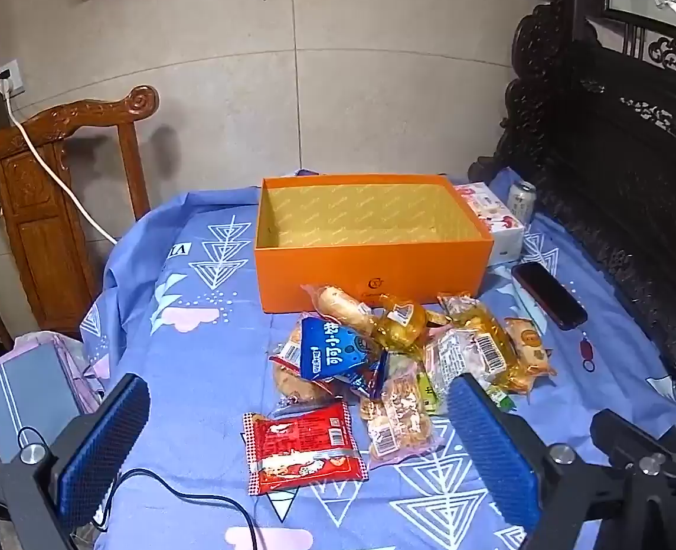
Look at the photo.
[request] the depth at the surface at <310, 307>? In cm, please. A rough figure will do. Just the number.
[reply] 53
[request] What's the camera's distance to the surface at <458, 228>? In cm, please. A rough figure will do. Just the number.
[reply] 60
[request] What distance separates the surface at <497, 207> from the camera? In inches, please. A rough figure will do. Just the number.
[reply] 25
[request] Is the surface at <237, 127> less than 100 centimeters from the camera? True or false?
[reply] True
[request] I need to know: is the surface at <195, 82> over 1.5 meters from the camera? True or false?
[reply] False
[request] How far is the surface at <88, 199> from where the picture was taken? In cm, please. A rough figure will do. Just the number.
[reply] 73
